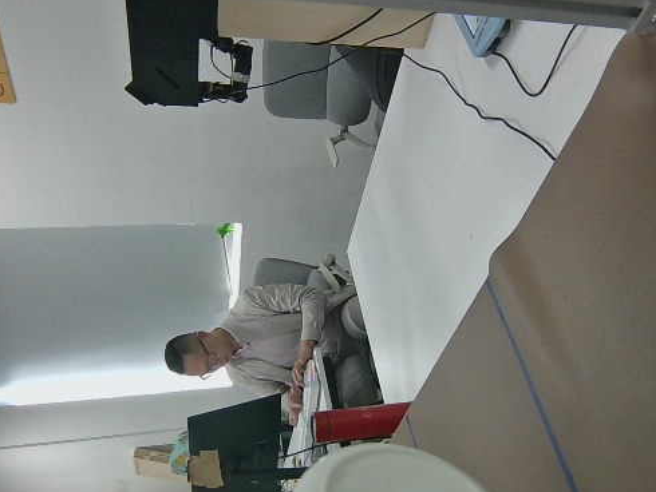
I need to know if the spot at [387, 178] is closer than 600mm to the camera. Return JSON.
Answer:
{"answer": false}
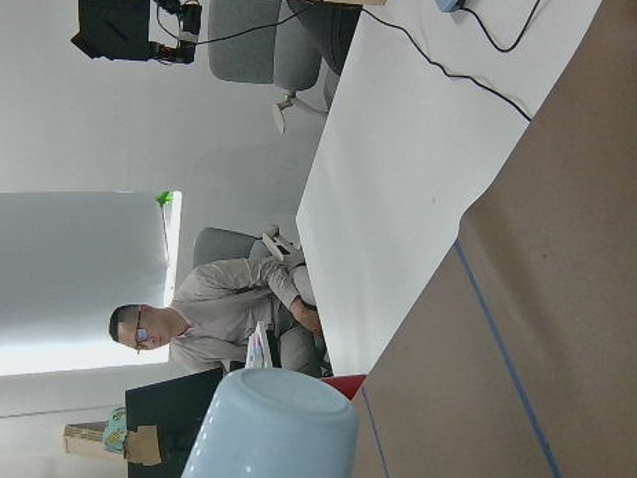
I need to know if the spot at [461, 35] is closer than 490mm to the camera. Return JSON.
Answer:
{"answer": false}
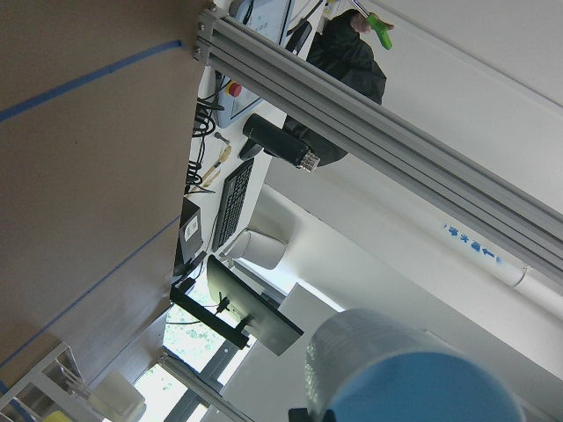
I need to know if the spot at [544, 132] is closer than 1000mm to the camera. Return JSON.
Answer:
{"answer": false}
